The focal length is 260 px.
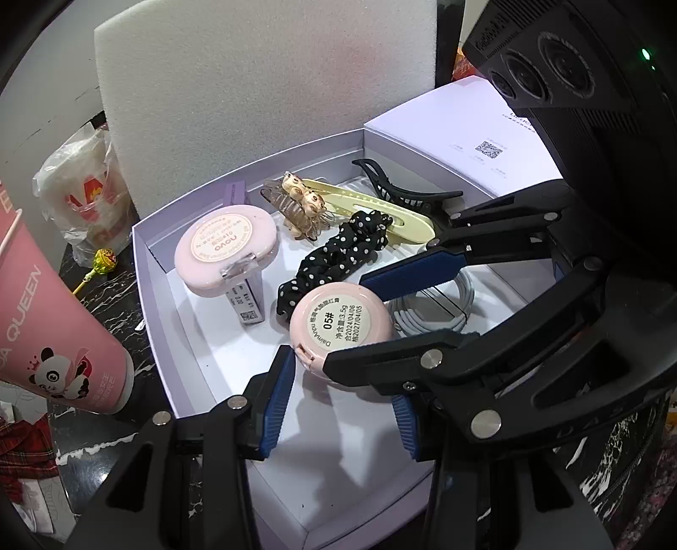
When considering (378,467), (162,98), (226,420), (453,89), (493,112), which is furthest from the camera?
(453,89)

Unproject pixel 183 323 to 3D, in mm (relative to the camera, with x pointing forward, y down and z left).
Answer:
(154, 26, 106)

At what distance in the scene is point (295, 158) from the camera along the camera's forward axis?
0.191m

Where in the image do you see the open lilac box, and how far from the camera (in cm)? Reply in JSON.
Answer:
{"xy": [146, 262], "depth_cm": 13.7}

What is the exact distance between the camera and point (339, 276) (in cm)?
15.6

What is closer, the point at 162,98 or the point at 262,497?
the point at 262,497

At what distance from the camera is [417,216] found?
184mm

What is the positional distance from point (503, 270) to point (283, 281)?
0.166 meters

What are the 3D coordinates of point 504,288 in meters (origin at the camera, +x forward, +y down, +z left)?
(0.171, 0.001, -0.130)

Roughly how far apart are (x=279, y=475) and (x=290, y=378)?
2.31 inches

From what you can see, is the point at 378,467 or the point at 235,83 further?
the point at 235,83

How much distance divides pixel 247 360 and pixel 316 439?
0.061 m

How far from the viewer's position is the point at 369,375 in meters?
0.085

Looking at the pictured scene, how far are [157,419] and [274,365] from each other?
52 mm

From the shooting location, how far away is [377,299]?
0.407ft

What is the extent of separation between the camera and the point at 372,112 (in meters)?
0.218

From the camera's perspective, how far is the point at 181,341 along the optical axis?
0.132m

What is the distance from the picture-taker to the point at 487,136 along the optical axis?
0.565 feet
